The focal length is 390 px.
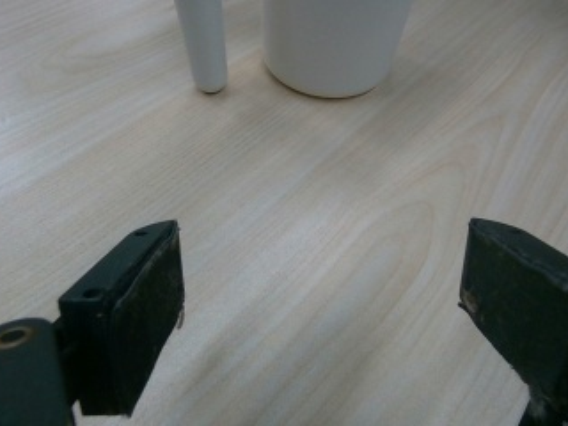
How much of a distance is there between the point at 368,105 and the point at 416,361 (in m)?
0.128

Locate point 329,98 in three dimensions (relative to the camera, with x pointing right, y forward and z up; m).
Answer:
(0.024, 0.201, 0.060)

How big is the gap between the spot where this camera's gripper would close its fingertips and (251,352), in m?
0.046

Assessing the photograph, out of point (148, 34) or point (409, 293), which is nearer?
point (409, 293)

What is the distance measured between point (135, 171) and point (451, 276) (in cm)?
13.5

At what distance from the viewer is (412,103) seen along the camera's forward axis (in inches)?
7.96

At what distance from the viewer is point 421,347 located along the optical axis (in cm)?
12.8

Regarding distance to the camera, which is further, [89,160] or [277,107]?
[277,107]

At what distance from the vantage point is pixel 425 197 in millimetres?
165

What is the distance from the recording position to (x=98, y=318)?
0.063 meters

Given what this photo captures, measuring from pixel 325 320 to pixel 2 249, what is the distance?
0.391 feet

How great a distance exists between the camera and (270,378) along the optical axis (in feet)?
0.392

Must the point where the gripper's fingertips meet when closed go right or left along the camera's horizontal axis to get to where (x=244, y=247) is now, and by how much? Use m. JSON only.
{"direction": "left", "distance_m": 0.028}

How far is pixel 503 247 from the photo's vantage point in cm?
7.6

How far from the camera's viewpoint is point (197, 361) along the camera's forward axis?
121 millimetres

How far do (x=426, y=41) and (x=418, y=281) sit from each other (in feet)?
0.565

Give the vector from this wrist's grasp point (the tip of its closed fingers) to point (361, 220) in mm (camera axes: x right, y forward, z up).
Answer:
(19, 44, 3)

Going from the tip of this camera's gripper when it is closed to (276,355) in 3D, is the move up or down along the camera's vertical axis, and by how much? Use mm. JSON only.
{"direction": "down", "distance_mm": 40}

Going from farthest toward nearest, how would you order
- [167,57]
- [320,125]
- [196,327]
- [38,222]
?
[167,57] → [320,125] → [38,222] → [196,327]

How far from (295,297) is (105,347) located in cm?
8.0

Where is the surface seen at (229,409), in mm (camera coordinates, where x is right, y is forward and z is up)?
(-16, 114, -58)

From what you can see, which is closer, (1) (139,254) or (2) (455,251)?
(1) (139,254)

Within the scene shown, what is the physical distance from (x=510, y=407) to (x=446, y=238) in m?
0.062

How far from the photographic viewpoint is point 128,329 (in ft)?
0.229

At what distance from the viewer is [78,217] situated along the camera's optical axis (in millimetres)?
150

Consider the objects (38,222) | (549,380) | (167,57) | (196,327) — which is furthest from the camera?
(167,57)

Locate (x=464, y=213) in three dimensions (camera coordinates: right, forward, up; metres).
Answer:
(0.076, 0.161, 0.000)
